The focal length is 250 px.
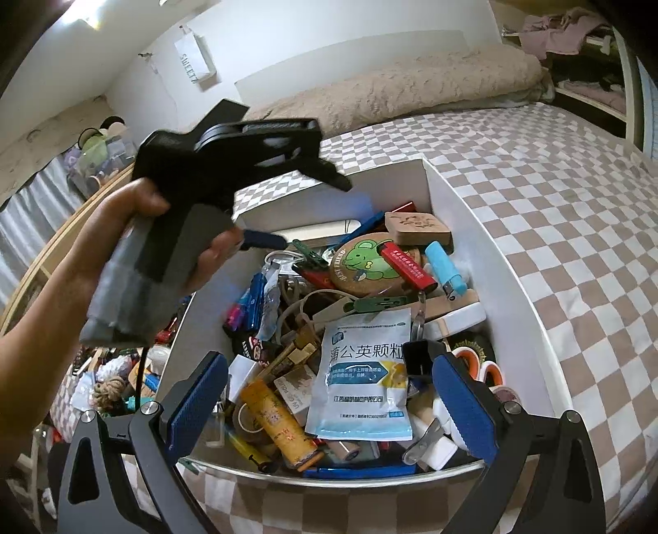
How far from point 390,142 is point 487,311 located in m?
0.64

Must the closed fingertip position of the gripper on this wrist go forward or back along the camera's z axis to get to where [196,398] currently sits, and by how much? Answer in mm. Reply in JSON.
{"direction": "back", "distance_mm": 52}

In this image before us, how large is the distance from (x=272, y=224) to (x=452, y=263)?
24.5 centimetres

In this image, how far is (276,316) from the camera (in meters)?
0.24

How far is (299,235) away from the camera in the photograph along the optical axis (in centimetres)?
33.5

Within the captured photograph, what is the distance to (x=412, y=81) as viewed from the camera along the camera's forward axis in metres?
0.66

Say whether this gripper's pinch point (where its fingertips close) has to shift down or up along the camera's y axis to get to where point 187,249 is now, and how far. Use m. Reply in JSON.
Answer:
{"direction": "up", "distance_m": 0.056}

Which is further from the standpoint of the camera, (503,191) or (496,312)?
(503,191)

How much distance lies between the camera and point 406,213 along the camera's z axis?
303 mm

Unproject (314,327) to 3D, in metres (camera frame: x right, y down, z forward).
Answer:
(-0.014, 0.039, 0.222)

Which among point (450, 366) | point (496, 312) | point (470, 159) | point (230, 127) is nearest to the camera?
point (450, 366)

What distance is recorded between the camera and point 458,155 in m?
0.47

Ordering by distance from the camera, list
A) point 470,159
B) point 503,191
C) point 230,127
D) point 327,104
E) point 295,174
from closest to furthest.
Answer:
1. point 230,127
2. point 503,191
3. point 470,159
4. point 295,174
5. point 327,104

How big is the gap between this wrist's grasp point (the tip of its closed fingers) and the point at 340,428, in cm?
5.4

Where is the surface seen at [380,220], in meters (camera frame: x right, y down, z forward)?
(0.061, -0.078, 0.309)

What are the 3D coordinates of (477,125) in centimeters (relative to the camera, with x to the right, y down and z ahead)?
(43.9, -47.2, 56.2)

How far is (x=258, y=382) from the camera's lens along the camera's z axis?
7.31 inches

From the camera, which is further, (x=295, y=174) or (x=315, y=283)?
(x=295, y=174)

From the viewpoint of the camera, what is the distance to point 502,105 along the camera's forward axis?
2.006 feet

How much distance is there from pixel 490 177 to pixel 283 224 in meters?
0.39

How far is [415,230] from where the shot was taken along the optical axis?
253 mm

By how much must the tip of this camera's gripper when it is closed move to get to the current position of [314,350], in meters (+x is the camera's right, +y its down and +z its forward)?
(-0.014, 0.016, 0.063)

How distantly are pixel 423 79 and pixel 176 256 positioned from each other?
96.8 centimetres

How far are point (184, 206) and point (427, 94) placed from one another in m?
0.91

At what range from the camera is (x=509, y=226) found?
0.949 feet

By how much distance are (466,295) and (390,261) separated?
0.275ft

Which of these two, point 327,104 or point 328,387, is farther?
point 327,104
